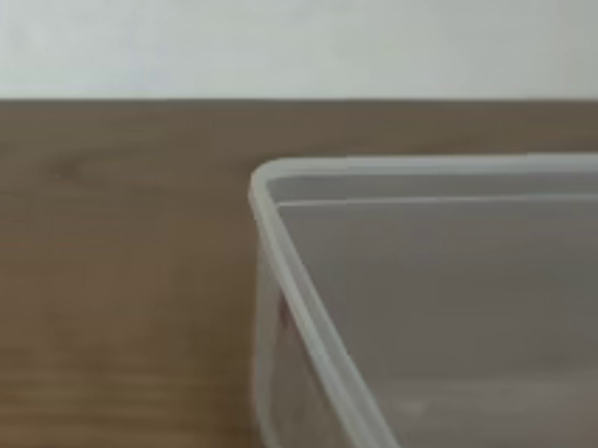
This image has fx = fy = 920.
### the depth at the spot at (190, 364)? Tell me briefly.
The depth of the spot at (190, 364) is 38.5 centimeters.

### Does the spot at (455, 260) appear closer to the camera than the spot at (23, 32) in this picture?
yes

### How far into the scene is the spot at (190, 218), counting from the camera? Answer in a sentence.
The range from the camera to the spot at (190, 218) is 49.0 centimeters.

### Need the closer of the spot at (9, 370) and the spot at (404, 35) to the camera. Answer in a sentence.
Weighing the spot at (9, 370) against the spot at (404, 35) for camera distance, the nearer is the spot at (9, 370).

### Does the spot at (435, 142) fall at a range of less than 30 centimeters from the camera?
no

